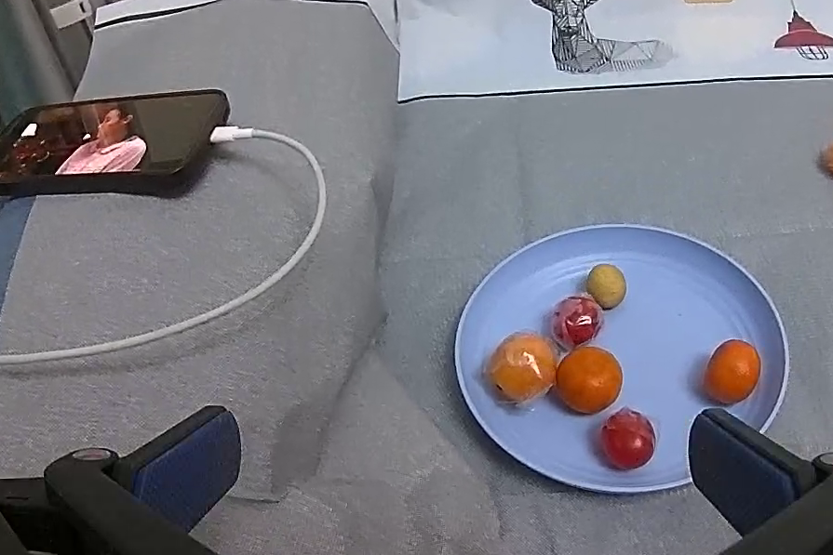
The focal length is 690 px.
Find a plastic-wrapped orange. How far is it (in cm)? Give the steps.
Pixel: (523, 365)
Opposite edges: (495, 388), (552, 345)
Span in pixels = sqrt((552 - 495)**2 + (388 - 345)**2) = 71 px
Real span ~ 4.0 cm
Distance from the camera = focal length * real span / span in pixels = 690 * 4.0 / 71 = 38.9 cm
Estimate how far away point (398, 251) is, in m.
0.504
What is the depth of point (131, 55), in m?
0.443
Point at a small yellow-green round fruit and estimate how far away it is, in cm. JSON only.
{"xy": [606, 285], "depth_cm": 43.3}
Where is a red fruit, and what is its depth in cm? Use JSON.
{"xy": [626, 437], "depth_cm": 35.0}
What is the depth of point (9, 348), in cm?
25.3
